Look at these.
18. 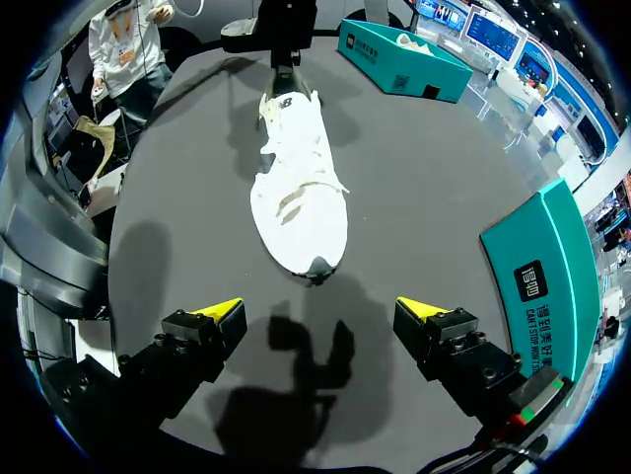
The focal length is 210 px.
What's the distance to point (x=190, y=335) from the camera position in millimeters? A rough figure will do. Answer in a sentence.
That's 59 millimeters.
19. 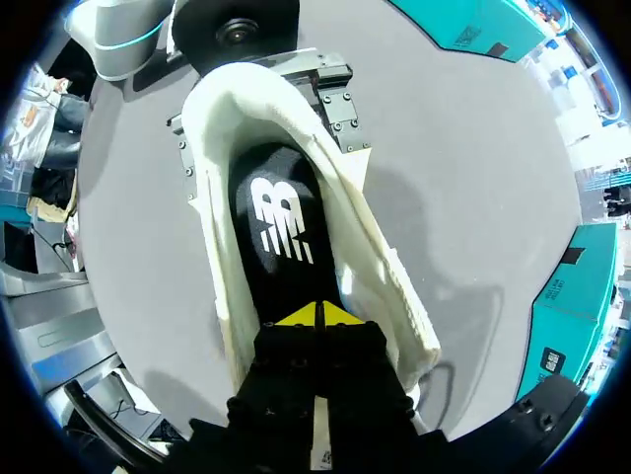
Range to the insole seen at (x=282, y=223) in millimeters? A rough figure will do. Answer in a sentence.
I'd estimate 121 millimeters.
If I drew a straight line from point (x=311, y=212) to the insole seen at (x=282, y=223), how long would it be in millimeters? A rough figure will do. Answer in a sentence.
I get 18 millimeters.
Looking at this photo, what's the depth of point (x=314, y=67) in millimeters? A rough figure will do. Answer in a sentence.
I'd say 104 millimeters.
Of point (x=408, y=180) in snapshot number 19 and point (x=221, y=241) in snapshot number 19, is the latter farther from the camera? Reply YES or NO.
NO
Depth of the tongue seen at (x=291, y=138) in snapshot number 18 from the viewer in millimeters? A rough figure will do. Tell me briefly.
About 208 millimeters from the camera.
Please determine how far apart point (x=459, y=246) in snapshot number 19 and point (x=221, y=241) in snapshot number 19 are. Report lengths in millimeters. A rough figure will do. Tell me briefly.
~202 millimeters
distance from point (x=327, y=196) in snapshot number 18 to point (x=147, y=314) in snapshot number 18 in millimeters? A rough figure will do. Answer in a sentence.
It comes to 280 millimeters.
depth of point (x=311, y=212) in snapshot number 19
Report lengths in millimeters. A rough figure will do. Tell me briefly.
About 122 millimeters.
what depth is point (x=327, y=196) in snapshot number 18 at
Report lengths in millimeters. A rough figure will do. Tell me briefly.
Roughly 199 millimeters.
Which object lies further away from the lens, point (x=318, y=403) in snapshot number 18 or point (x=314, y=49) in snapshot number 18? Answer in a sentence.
It would be point (x=314, y=49) in snapshot number 18.
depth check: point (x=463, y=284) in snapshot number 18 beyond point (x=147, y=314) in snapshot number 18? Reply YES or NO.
YES
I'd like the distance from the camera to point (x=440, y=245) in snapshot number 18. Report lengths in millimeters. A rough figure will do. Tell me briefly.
About 265 millimeters from the camera.
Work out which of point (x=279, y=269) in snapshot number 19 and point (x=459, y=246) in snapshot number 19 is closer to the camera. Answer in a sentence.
Point (x=279, y=269) in snapshot number 19 is closer to the camera.
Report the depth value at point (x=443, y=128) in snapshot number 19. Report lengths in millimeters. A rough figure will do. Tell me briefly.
Roughly 174 millimeters.
